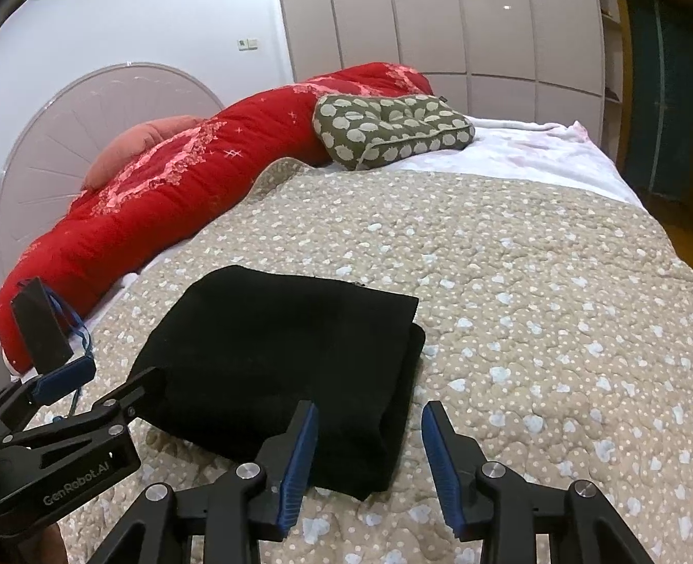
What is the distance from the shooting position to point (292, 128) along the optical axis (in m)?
0.660

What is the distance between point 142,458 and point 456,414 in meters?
0.253

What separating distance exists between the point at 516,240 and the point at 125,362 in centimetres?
49.3

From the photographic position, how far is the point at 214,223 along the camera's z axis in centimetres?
54.9

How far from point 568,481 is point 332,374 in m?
0.168

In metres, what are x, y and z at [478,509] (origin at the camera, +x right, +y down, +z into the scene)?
(0.032, 0.055, 0.058)

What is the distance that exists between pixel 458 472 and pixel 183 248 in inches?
21.22

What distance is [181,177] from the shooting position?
0.526 meters

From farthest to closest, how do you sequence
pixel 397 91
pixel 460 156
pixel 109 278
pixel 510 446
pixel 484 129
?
pixel 397 91
pixel 484 129
pixel 460 156
pixel 109 278
pixel 510 446

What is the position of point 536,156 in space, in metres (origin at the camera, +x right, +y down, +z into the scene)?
(0.465, -0.336, 0.650)

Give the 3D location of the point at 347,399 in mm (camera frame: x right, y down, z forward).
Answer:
(0, 65, 168)

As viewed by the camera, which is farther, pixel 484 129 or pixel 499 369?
pixel 484 129

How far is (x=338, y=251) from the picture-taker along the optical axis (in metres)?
0.385

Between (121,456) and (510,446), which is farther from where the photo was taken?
(510,446)

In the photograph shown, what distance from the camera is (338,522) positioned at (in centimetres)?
14.6

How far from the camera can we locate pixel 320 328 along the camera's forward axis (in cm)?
21.5

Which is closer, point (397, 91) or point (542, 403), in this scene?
point (542, 403)

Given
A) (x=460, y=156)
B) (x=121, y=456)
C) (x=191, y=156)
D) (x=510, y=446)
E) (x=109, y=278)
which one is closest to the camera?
(x=121, y=456)

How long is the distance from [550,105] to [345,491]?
7.113 feet

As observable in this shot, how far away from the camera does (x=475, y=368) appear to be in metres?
0.219

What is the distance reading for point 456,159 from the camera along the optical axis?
66.9cm

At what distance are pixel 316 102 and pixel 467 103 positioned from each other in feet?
4.828

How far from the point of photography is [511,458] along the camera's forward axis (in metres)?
0.156
